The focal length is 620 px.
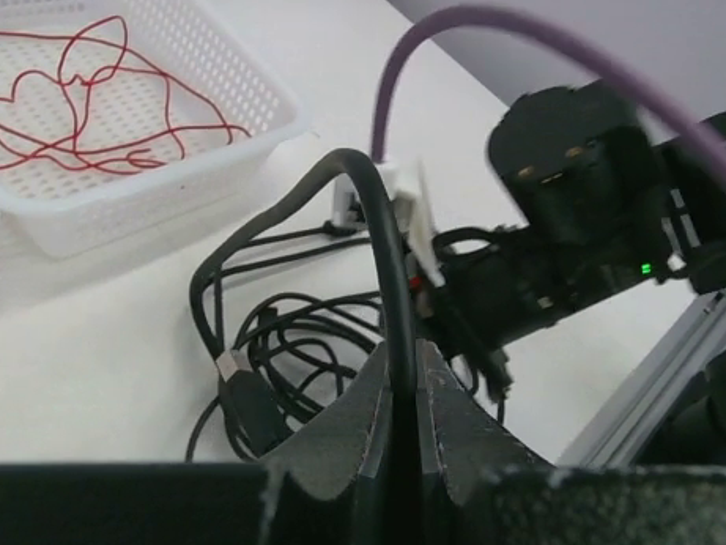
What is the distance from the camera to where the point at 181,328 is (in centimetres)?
50.3

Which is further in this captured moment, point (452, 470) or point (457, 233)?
point (457, 233)

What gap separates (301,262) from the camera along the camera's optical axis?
1.891 ft

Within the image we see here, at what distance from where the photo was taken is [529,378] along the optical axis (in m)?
0.57

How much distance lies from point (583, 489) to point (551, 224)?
10.39 inches

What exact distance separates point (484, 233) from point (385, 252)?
0.25 meters

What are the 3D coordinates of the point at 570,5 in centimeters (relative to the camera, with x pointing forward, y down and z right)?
(78.3, -34.6, 26.9)

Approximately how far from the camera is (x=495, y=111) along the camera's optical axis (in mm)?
821

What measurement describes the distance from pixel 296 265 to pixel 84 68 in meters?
0.30

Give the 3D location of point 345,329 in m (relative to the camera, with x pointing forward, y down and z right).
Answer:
(0.528, 0.049, -0.014)

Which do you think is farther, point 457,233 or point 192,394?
point 192,394

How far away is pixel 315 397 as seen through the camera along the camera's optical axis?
1.634 ft

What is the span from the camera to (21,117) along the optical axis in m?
0.58

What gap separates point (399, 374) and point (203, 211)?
494 millimetres

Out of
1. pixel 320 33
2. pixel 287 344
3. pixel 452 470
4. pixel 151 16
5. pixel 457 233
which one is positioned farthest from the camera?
pixel 320 33

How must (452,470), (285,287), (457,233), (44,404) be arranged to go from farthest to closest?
1. (285,287)
2. (44,404)
3. (457,233)
4. (452,470)

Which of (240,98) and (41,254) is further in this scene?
(240,98)

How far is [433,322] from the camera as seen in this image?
12.39 inches

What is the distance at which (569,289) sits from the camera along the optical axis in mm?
317

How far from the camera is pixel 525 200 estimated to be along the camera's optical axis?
0.28 meters

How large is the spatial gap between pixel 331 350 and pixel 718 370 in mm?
325

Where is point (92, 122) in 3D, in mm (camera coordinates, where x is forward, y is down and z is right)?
(597, -140, -251)

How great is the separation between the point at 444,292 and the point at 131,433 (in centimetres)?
26.2
